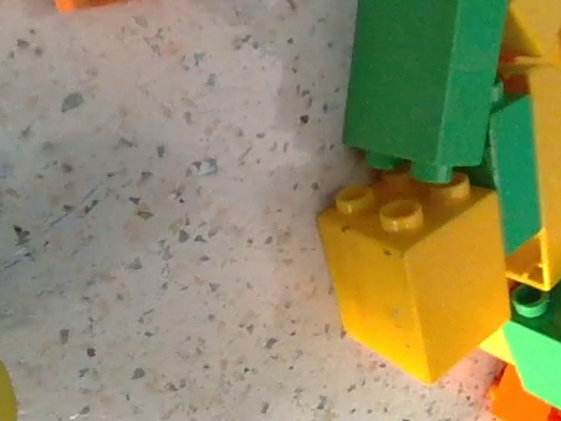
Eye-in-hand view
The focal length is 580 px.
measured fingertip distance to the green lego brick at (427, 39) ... 77 millimetres
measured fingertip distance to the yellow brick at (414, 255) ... 44 millimetres
